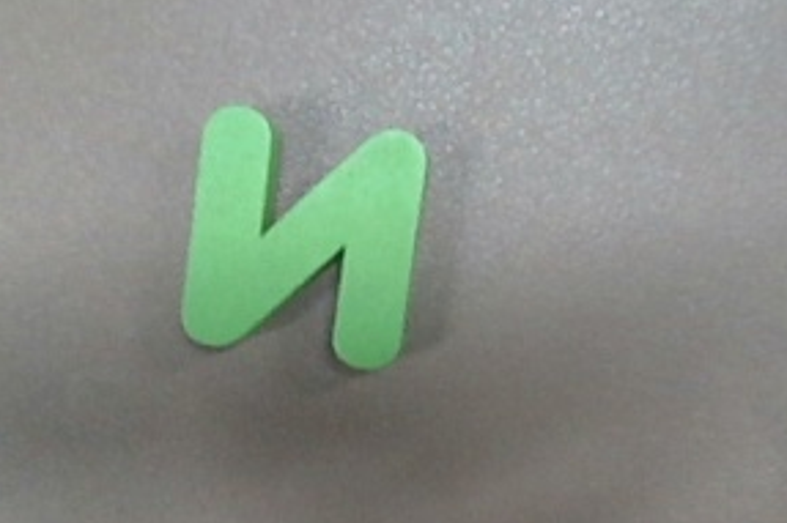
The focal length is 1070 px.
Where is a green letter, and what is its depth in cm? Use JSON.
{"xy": [250, 261], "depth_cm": 14.0}
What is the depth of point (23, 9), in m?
0.141
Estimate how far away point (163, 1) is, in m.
0.141
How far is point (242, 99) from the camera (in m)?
0.143
